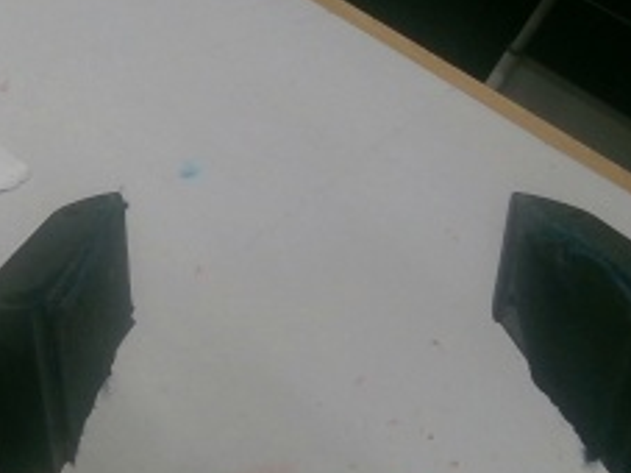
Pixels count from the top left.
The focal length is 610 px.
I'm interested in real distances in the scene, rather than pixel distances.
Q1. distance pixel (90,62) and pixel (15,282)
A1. approximately 26.9 cm

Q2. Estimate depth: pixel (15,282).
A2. approximately 6.8 cm

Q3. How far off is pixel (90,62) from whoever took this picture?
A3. approximately 30.5 cm

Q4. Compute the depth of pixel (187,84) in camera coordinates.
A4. approximately 32.7 cm

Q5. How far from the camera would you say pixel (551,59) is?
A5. approximately 161.6 cm

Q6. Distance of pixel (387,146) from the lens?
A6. approximately 36.1 cm

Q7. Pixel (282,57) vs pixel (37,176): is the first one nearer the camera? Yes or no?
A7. no

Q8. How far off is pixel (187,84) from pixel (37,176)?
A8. approximately 11.9 cm

